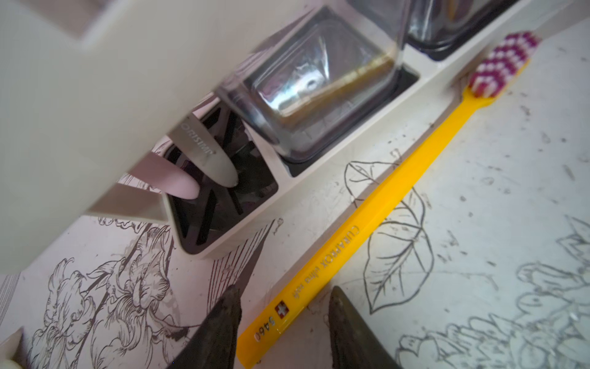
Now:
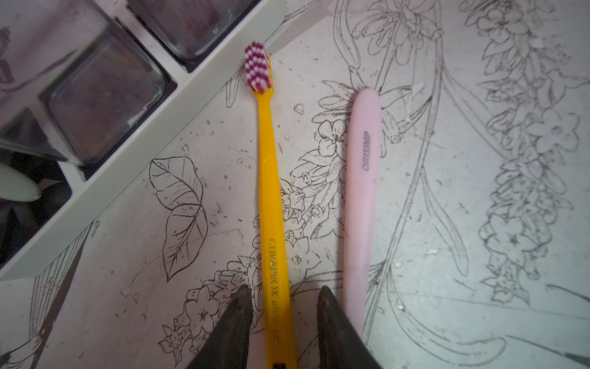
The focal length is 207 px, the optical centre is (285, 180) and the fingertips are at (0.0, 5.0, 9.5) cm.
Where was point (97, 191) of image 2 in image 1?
[298, 189]
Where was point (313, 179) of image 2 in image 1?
out of view
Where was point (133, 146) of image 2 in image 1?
[347, 148]
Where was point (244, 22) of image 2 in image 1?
[522, 3]
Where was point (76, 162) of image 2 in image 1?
[282, 152]
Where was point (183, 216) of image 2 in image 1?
[393, 236]
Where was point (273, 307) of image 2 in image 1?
out of view
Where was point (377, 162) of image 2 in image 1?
out of view
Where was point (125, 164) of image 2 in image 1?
[331, 164]
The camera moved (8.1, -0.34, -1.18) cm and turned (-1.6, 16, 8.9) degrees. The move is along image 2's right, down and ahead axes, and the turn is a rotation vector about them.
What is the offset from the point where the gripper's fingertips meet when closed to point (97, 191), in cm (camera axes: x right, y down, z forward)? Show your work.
Match in image 1: (298, 189)
Lens distortion: small
With the camera's turn undone = (298, 189) rotated by (1.6, -16, -8.9) degrees = (241, 186)
Parallax in x = 241 - 97 = 144 px
Pixels from centre = 241 - 285 = -44 px
Depth = (focal length * move right - pixels from centre * move ahead) / parallax = (207 * 8.1 - (-44) * (-1.18)) / 144 = (1676.7 - 51.92) / 144 = 1624.78 / 144 = 11.3 cm
Right of the camera = (x - centre x) * depth / focal length = (97 - 285) * 11.3 / 207 = -10.3 cm
Down from the camera = (y - centre y) * depth / focal length = (191 - 180) * 11.3 / 207 = 0.6 cm
Offset = (right, down, depth) - fingertips = (-10.3, 0.6, 11.3) - (0.0, 5.0, 9.5) = (-10.3, -4.4, 1.8) cm
Between the fingers? no
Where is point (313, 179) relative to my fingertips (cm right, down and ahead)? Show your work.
Match in image 1: out of view, so can't triangulate
Depth by eye ~ 10.8 cm
Right of the camera = (x - centre x) * depth / focal length = (313 - 285) * 10.8 / 207 = 1.5 cm
Down from the camera = (y - centre y) * depth / focal length = (179 - 180) * 10.8 / 207 = -0.1 cm
Offset = (right, down, depth) - fingertips = (1.5, -0.1, 10.8) - (0.0, 5.0, 9.5) = (1.5, -5.1, 1.3) cm
Between the fingers? no
